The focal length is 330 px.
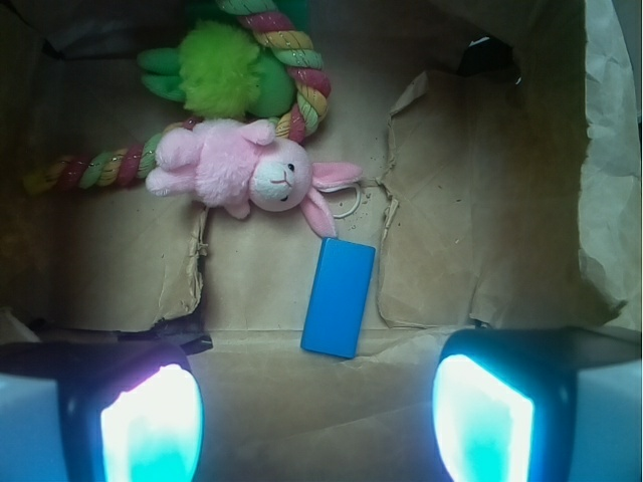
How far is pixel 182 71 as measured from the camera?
14.8 centimetres

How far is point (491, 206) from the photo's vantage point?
0.635ft

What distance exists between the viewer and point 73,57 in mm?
179

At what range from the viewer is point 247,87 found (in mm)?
157

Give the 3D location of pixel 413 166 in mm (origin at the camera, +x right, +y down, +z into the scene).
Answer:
(64, -47, 196)

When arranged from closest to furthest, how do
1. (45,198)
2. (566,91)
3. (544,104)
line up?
1. (566,91)
2. (544,104)
3. (45,198)

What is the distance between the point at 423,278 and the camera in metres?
0.196

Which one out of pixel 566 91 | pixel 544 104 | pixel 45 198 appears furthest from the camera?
pixel 45 198

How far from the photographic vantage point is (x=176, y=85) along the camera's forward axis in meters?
0.157

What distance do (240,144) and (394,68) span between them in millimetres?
114

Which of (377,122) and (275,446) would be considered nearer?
(275,446)

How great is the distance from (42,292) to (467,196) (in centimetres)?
25.3

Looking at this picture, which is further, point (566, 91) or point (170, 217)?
point (170, 217)

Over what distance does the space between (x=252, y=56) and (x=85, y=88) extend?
109 millimetres

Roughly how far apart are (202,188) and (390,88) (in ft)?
0.423

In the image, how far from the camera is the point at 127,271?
0.180m

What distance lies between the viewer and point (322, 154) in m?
0.197

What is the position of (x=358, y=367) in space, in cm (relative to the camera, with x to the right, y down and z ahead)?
(3.0, 6.8, 18.4)

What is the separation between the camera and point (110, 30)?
0.171 meters

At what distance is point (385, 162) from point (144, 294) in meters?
0.158

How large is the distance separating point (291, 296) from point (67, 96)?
17.6cm

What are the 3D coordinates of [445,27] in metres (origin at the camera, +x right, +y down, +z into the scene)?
(0.079, -0.122, 0.177)

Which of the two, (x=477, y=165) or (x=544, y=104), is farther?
(x=477, y=165)
